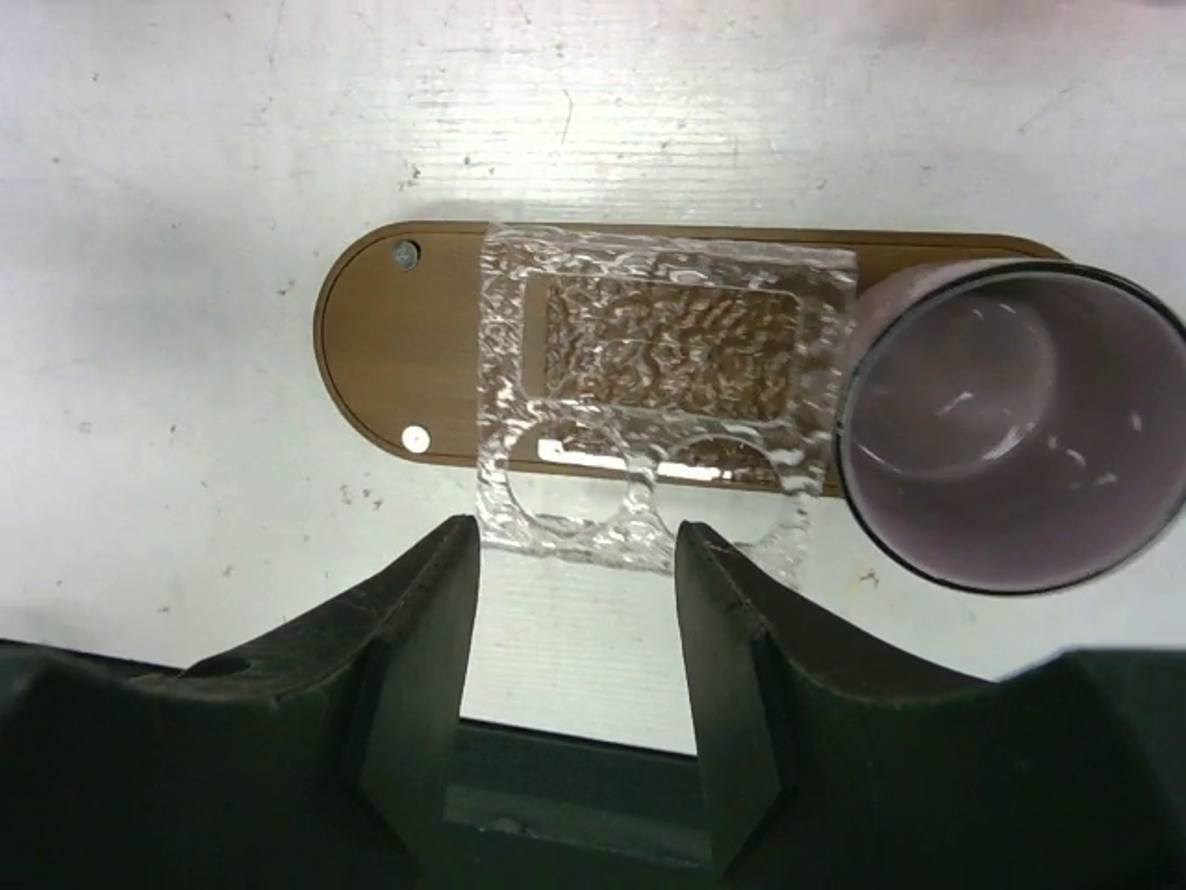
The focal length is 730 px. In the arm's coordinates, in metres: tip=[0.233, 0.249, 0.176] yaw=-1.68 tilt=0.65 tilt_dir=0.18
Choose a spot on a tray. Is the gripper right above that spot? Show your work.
Tray: pixel (399, 343)
Where the gripper would land: (625, 452)
Offset right in the image ~ -0.108 m
Offset up in the image ~ 0.019 m
Image right, in the arm's axes = (cos(yaw), sin(yaw)) = (cos(-1.68), sin(-1.68)) = (-0.109, -0.994)
Image up, in the arm's axes = (-sin(yaw), cos(yaw)) = (0.994, -0.109)
Move = offset right * image right + offset up * image up = -0.108 * (-0.109, -0.994) + 0.019 * (0.994, -0.109) = (0.031, 0.105) m
Target = tip + move = (0.233, 0.249) + (0.031, 0.105) = (0.264, 0.354) m
Length of the move = sqrt(0.031**2 + 0.105**2) = 0.109 m
Lined up (within 0.02 m)? 0.109 >= 0.02, so no
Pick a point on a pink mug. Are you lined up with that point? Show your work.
Pink mug: pixel (1010, 429)
Where the gripper would land: (625, 452)
Offset right in the image ~ 0.126 m
Offset up in the image ~ -0.002 m
Image right, in the arm's axes = (cos(yaw), sin(yaw)) = (cos(-1.68), sin(-1.68)) = (-0.109, -0.994)
Image up, in the arm's axes = (-sin(yaw), cos(yaw)) = (0.994, -0.109)
Move = offset right * image right + offset up * image up = 0.126 * (-0.109, -0.994) + (-0.002) * (0.994, -0.109) = (-0.016, -0.125) m
Target = tip + move = (0.233, 0.249) + (-0.016, -0.125) = (0.217, 0.124) m
Length of the move = sqrt((-0.016)**2 + (-0.125)**2) = 0.126 m
Lined up (within 0.02 m)? 0.126 >= 0.02, so no
